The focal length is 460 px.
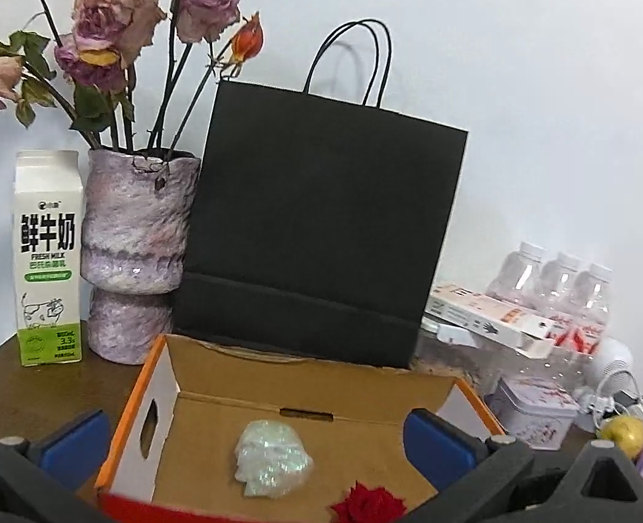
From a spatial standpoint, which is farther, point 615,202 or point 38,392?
point 615,202

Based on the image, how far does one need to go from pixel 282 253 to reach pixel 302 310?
6.3cm

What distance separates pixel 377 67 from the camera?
49.5 cm

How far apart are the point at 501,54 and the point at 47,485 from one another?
2.055 feet

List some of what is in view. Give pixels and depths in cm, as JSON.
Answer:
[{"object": "open orange-edged cardboard box", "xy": [161, 381], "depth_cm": 40.2}, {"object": "milk carton", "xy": [48, 258], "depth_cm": 41.6}, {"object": "crumpled iridescent wrap ball", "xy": [272, 458], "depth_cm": 32.6}, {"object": "black paper bag", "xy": [321, 234], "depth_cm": 46.3}]

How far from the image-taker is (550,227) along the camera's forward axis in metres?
0.582

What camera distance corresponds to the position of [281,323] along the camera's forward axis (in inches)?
18.95

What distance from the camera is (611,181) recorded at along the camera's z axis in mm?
566

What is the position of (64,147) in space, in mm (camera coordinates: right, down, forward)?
(-341, -162, 540)

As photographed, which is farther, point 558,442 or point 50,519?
point 558,442

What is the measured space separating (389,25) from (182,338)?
1.452ft

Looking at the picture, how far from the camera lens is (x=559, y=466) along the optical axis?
0.087 m

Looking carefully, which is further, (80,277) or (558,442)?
(558,442)

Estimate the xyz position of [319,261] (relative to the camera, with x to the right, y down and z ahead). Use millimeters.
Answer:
(-2, 0, 469)

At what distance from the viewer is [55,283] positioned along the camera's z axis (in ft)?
1.405

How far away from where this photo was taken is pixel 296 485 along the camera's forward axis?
329 mm

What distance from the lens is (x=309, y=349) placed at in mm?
487

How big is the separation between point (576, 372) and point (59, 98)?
2.410ft
